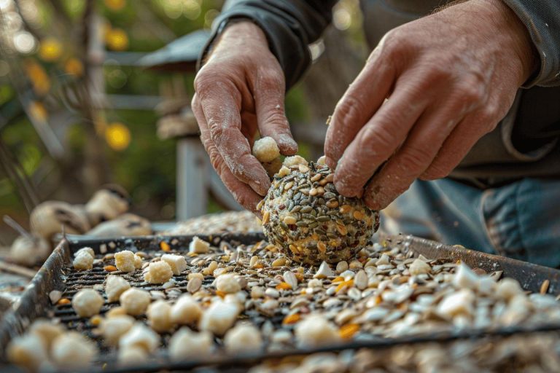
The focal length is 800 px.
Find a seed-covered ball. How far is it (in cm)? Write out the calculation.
Location: (314, 216)
Edge pixels: (270, 188), (362, 246)
Size in the image = sqrt((362 - 270)^2 + (246 - 188)^2) = 109 px
Actual size: about 8.2 cm
Depth = focal length * actual size / size in the image = 800 * 8.2 / 109 = 60.2 cm
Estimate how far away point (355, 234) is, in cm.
60.8
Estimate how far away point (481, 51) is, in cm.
54.4
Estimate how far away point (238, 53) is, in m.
0.70
